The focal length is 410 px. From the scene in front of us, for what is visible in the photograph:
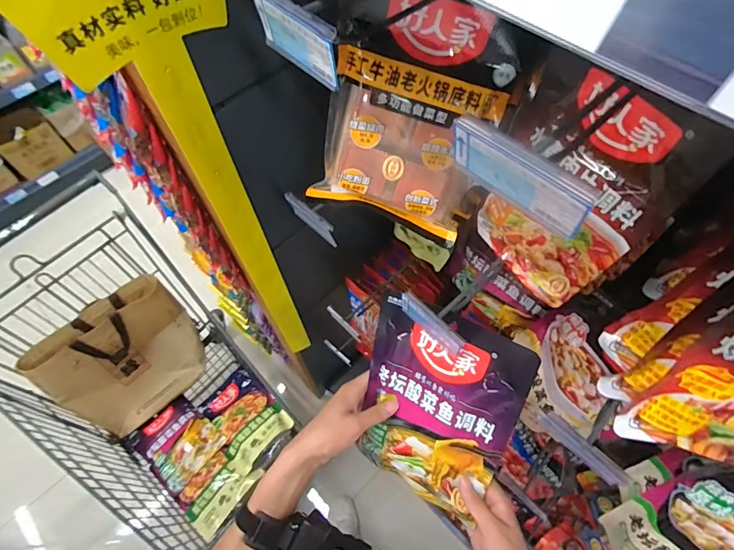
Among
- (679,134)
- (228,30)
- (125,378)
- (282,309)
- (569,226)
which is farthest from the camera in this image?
(125,378)

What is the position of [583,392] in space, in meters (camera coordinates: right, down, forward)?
(0.289, 0.158, 0.552)

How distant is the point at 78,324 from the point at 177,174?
72.3cm

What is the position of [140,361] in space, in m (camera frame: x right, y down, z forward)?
(-0.661, 0.252, 1.198)

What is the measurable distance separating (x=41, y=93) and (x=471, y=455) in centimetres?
257.5

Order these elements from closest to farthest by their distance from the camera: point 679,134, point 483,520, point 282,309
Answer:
point 679,134 → point 483,520 → point 282,309

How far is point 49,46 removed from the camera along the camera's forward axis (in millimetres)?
319

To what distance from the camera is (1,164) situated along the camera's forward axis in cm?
205.3

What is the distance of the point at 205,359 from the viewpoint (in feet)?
4.313

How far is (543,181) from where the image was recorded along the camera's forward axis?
0.208 meters

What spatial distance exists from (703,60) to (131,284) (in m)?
1.235

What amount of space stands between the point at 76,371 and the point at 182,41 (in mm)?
999

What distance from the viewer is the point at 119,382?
3.825ft

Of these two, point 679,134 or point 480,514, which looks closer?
point 679,134

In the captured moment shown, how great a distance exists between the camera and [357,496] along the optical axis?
154.7 centimetres

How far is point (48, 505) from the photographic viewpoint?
1681mm

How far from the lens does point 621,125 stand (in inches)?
13.37

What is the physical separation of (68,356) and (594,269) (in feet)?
3.800

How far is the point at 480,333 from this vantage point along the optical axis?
43.9 cm

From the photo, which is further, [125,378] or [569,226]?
[125,378]

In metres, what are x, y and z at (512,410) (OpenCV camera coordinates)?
(0.154, 0.143, 0.436)

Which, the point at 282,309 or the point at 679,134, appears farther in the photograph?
the point at 282,309

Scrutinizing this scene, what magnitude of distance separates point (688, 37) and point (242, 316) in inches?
45.36
